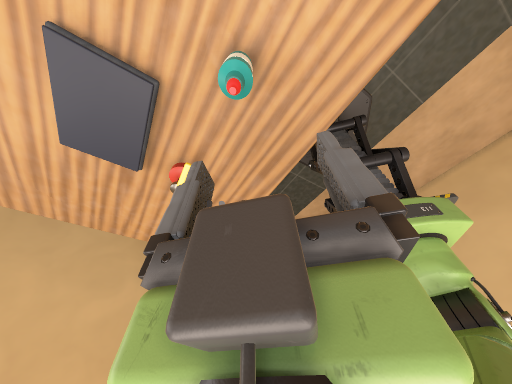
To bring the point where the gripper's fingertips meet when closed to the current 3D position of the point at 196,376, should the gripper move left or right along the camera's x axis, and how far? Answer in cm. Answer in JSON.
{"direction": "left", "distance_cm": 1.9}

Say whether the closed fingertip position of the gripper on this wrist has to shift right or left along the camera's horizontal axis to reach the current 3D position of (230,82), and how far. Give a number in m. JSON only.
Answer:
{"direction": "left", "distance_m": 0.042}

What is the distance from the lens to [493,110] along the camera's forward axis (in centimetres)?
126.6

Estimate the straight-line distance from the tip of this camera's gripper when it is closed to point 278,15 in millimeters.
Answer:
365

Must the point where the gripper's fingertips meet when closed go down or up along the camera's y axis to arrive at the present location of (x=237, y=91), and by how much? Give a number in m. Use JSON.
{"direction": "up", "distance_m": 0.125}

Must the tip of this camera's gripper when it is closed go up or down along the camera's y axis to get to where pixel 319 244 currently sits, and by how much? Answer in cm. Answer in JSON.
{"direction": "down", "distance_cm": 4.5}

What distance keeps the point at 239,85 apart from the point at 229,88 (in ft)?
0.056

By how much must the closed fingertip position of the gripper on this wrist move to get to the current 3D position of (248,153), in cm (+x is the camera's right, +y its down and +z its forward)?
(-2.7, -9.0, 39.2)

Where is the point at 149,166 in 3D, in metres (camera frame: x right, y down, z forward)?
(-0.338, -0.081, 0.572)

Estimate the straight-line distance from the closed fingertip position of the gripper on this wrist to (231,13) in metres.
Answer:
0.366

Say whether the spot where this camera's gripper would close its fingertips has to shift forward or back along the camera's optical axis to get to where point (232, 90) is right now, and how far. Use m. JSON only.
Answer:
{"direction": "forward", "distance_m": 0.106}

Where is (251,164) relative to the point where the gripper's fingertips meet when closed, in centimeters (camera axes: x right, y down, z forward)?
(-1.8, -6.1, 41.9)

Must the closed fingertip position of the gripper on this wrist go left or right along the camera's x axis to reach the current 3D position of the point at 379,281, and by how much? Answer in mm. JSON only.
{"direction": "right", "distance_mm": 31}

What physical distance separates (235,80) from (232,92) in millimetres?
21

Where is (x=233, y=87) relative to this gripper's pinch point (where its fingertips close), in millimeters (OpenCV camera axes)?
(-36, -124, 103)

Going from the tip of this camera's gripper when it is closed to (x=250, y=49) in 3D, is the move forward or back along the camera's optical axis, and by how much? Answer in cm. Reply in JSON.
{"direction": "forward", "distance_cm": 22.2}

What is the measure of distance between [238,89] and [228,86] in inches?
0.60

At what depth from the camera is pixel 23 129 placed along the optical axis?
0.484m

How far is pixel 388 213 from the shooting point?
0.076 m

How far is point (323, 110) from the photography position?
1.529 ft
